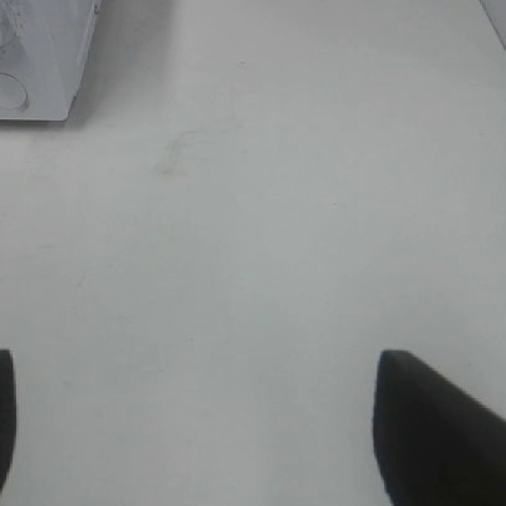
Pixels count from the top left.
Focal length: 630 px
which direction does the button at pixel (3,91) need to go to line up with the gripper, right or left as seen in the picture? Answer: right
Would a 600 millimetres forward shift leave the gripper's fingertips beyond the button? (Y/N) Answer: Y
